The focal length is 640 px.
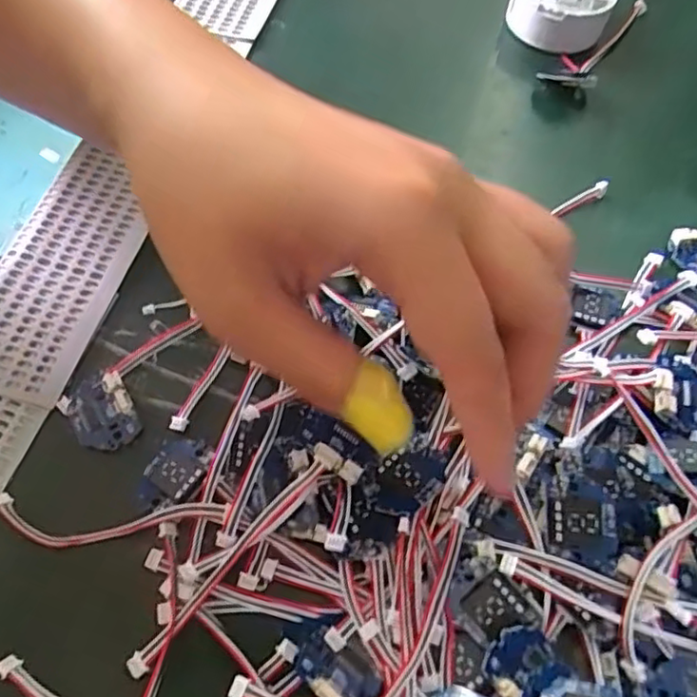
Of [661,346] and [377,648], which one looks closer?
[377,648]

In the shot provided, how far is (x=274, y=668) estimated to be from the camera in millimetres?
200

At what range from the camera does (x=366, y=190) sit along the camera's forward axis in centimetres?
14.0

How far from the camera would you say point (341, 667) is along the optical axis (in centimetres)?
20.0

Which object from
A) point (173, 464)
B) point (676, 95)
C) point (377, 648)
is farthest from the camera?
point (676, 95)

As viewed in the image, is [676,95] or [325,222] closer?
[325,222]

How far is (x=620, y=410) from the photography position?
0.771 ft

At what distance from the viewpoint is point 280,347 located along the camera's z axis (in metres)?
0.156

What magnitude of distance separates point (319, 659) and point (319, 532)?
39 millimetres

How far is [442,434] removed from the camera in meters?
0.233

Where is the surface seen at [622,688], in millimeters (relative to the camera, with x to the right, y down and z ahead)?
(81, 101, 192)

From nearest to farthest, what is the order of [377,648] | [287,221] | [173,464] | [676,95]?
[287,221], [377,648], [173,464], [676,95]

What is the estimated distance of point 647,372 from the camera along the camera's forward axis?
9.33 inches

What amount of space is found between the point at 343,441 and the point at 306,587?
0.161 ft

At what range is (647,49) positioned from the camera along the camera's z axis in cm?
36.2

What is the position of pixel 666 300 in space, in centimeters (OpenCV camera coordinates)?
(13.3, -2.0, 26.7)

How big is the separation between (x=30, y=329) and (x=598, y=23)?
32.7 centimetres

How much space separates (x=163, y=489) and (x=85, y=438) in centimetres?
3.6

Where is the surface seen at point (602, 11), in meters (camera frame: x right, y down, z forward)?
(0.139, -0.184, 0.344)

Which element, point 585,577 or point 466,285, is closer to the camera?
point 466,285

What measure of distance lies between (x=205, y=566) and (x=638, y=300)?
20.2 centimetres

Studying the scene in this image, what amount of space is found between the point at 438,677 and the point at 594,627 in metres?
0.051

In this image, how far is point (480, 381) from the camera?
0.148m
